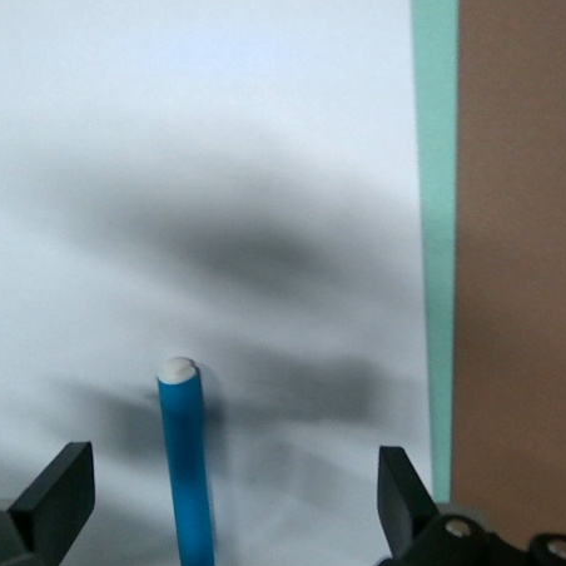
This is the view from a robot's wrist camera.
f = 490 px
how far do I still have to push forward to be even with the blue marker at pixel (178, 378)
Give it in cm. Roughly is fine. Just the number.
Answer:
3
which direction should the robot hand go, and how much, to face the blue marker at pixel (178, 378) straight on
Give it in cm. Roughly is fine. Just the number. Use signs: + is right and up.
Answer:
(-3, +2)
